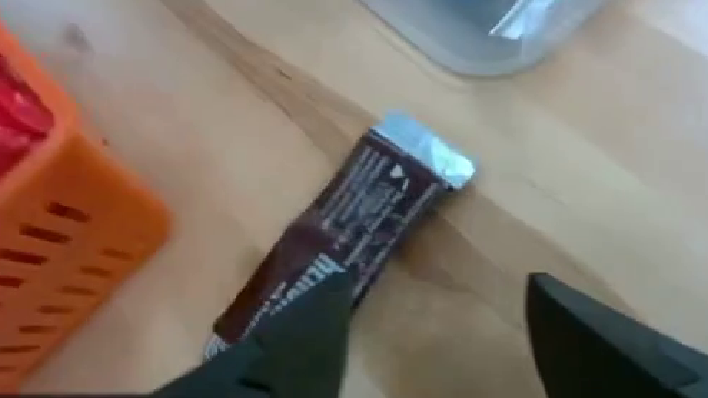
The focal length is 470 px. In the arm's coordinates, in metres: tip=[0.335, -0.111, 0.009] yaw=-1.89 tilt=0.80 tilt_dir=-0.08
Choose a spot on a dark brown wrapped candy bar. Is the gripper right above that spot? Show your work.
Dark brown wrapped candy bar: at (343, 231)
Spot straight below the gripper: (461, 318)
Gap right in the picture ≈ -0.031 m
Gap up in the picture ≈ 0.023 m
Picture right, in the arm's axes = (cos(yaw), sin(yaw)) = (cos(-1.89), sin(-1.89)) = (-0.314, -0.949)
Picture up, in the arm's axes = (-sin(yaw), cos(yaw)) = (0.949, -0.314)
Move = gap right × picture right + gap up × picture up = -0.031 × (-0.314, -0.949) + 0.023 × (0.949, -0.314) = (0.032, 0.022) m
Target = tip + move = (0.335, -0.111) + (0.032, 0.022) = (0.367, -0.089) m
Distance to move = √(0.032² + 0.022²) = 0.039 m
Lined up (within 0.02 m)? 0.039 ≥ 0.02, so no
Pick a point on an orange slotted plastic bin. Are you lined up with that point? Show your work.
Orange slotted plastic bin: at (36, 238)
Spot straight below the gripper: (461, 318)
Gap right in the picture ≈ -0.088 m
Gap up in the picture ≈ 0.010 m
Picture right, in the arm's axes = (cos(yaw), sin(yaw)) = (cos(-1.89), sin(-1.89)) = (-0.314, -0.949)
Picture up, in the arm's axes = (-sin(yaw), cos(yaw)) = (0.949, -0.314)
Move = gap right × picture right + gap up × picture up = -0.088 × (-0.314, -0.949) + 0.010 × (0.949, -0.314) = (0.037, 0.080) m
Target = tip + move = (0.335, -0.111) + (0.037, 0.080) = (0.372, -0.031) m
Distance to move = √(0.037² + 0.080²) = 0.088 m
Lined up (within 0.02 m)? 0.088 ≥ 0.02, so no
